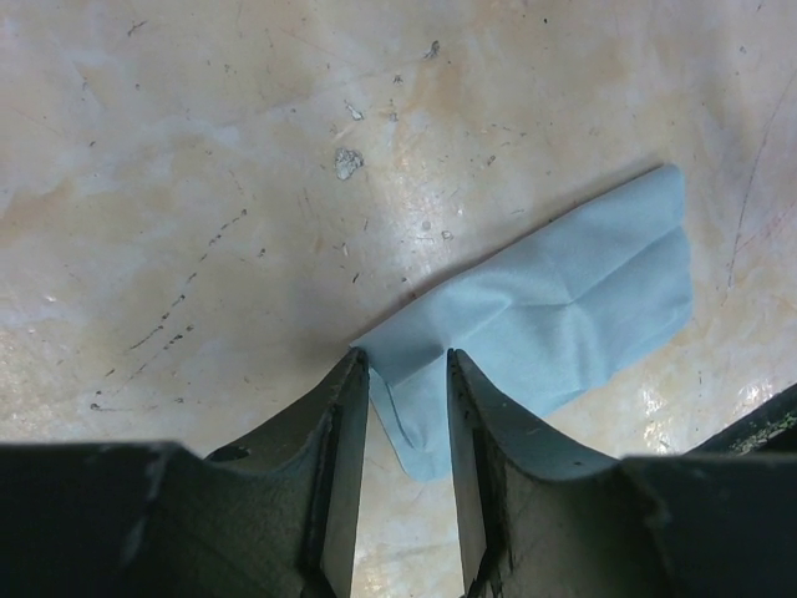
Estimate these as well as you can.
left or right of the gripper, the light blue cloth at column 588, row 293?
right

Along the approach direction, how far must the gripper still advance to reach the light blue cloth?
0.030 m

